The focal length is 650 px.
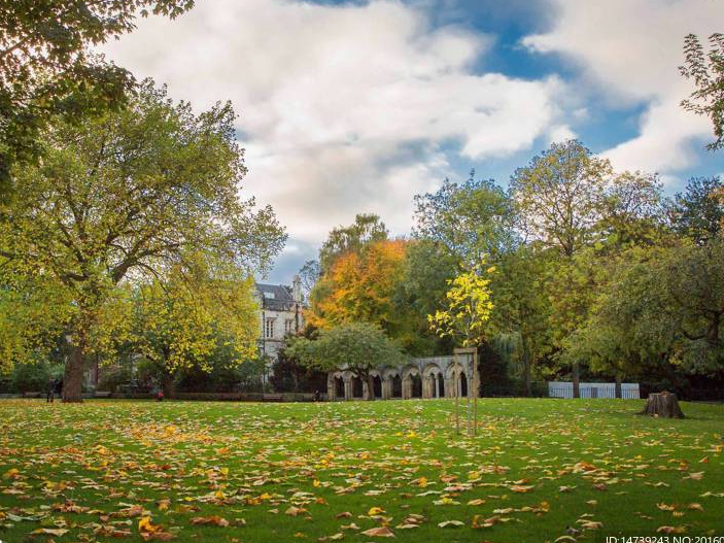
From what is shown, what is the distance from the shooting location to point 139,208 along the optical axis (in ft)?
84.8

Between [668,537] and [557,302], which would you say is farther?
[557,302]

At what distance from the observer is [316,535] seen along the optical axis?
5.67 m

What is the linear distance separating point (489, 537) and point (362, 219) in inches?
2266

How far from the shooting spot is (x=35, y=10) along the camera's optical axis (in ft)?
33.8

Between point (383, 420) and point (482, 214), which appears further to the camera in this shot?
point (482, 214)

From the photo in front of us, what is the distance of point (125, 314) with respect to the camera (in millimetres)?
26148

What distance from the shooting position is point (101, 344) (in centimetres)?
2771

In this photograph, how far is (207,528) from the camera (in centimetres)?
588

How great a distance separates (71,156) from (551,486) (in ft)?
70.7

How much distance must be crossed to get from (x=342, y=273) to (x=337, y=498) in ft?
158

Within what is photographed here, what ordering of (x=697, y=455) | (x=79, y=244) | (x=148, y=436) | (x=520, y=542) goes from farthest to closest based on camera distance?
(x=79, y=244) → (x=148, y=436) → (x=697, y=455) → (x=520, y=542)

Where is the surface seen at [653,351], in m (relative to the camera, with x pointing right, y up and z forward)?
(10.86, -3.00, 25.48)

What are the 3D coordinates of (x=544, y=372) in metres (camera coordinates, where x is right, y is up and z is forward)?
(12.15, -6.76, 45.08)

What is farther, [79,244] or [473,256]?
[473,256]

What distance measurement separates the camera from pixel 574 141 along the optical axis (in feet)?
151

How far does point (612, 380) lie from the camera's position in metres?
56.0

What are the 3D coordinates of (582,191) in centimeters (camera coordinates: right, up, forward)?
(1478, 543, 4538)

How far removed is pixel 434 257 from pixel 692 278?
27.5 metres

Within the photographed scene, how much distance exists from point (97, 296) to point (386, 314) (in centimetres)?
3330

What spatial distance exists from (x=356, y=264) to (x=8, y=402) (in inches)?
1149

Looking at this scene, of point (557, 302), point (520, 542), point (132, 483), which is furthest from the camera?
point (557, 302)

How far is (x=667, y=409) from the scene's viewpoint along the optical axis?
23815 millimetres
